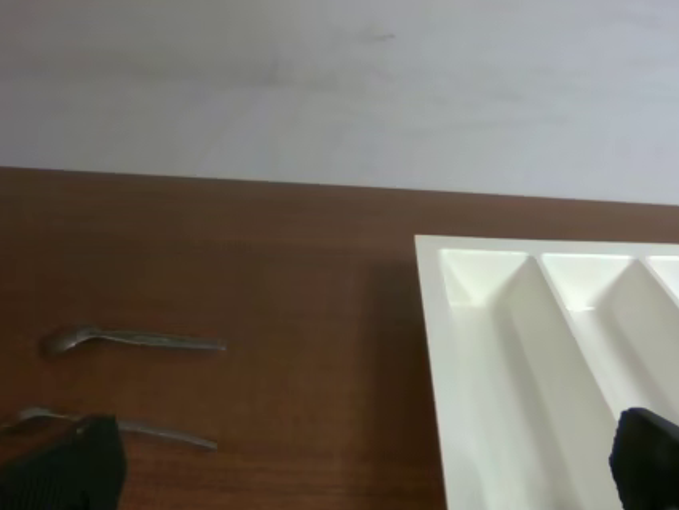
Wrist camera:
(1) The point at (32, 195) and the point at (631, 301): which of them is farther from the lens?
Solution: The point at (32, 195).
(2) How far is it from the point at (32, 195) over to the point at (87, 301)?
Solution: 25.2 cm.
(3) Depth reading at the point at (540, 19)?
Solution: 51.9 cm.
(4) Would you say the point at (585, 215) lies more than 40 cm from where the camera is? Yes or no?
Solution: Yes.
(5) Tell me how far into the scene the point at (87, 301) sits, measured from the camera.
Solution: 42.5 cm.
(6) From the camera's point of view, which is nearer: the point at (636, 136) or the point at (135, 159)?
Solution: The point at (636, 136).
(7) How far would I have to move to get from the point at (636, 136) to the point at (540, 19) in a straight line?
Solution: 17.3 cm.
